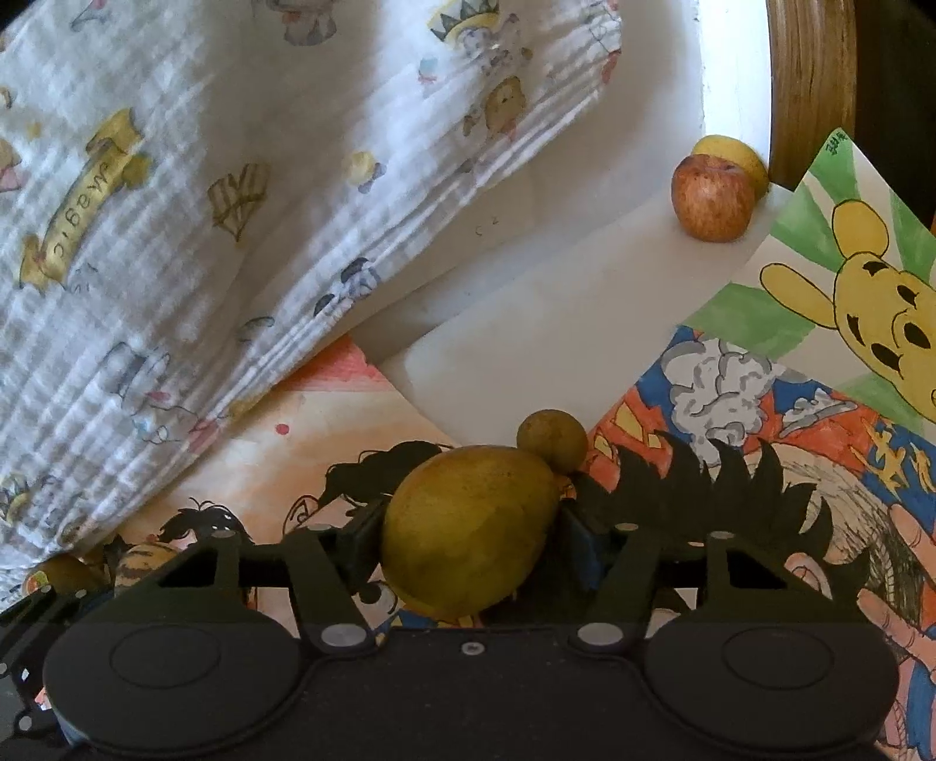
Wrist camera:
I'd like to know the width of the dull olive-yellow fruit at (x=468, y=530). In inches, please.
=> 1.9 inches.
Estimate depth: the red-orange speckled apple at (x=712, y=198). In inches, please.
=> 9.3 inches.
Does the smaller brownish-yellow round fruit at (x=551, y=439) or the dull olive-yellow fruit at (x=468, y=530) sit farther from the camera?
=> The smaller brownish-yellow round fruit.
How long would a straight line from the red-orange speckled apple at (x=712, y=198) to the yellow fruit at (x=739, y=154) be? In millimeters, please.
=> 81 millimeters.
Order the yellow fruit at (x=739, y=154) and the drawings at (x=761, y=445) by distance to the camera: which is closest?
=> The drawings.
